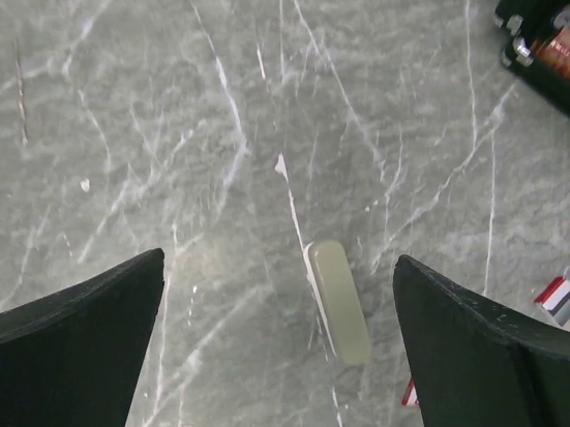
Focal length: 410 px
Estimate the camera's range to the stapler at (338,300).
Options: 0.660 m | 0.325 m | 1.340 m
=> 0.325 m
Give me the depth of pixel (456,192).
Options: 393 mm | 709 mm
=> 393 mm
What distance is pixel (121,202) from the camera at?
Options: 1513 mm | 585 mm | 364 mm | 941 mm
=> 364 mm
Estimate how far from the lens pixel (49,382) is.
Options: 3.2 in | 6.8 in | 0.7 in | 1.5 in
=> 3.2 in
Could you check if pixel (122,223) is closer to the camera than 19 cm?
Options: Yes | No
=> No
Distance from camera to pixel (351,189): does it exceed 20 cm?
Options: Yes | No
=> Yes
